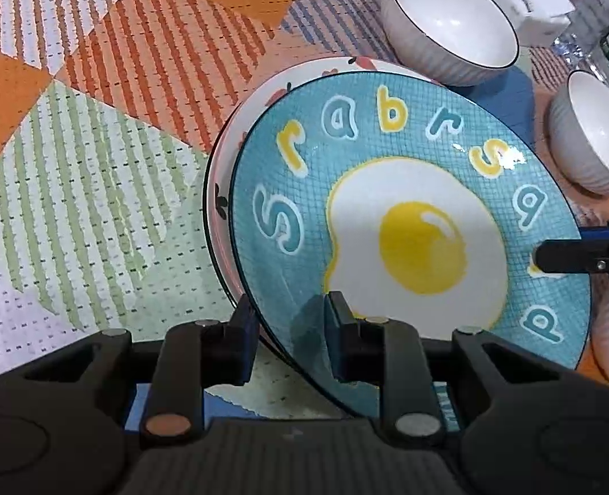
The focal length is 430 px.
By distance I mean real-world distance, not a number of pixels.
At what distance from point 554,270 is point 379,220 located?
102mm

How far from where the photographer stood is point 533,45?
1.259 feet

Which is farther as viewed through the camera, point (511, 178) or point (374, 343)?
point (511, 178)

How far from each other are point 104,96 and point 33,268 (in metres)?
0.115

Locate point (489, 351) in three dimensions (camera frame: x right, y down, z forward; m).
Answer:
(0.042, 0.024, 0.089)

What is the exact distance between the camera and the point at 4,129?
0.672 feet

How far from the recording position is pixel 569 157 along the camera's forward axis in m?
0.295

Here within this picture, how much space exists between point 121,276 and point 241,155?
9.4 centimetres

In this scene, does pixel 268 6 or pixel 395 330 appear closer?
pixel 395 330

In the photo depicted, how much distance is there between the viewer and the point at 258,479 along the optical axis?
0.052 m

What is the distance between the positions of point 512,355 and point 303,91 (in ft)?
0.502

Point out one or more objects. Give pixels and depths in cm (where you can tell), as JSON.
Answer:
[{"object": "checked tablecloth", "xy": [28, 105], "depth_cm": 21.4}, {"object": "white patterned plate", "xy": [222, 159]}]

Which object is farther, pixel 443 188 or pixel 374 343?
pixel 443 188

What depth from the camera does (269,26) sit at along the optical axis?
0.286 metres

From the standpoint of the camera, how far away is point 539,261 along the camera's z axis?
0.208 metres

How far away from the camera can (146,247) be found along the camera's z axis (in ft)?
0.704

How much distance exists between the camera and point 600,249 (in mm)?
179

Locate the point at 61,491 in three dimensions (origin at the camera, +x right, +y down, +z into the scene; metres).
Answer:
(-0.031, 0.033, 0.043)
